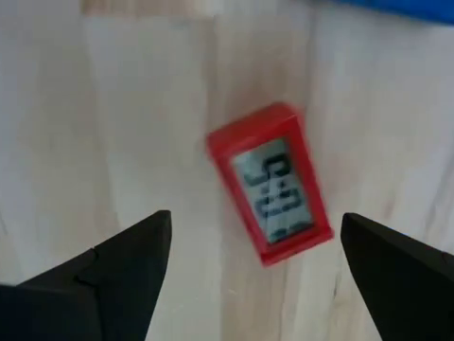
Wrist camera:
Operator: What does the small red clock measure lengthwise?
A: 29.5 centimeters B: 13.7 centimeters C: 6.3 centimeters D: 63.5 centimeters
Robot: C
Operator: Can you estimate how wide the small red clock actually is?
A: 3.4 centimeters B: 5.7 centimeters
Robot: A
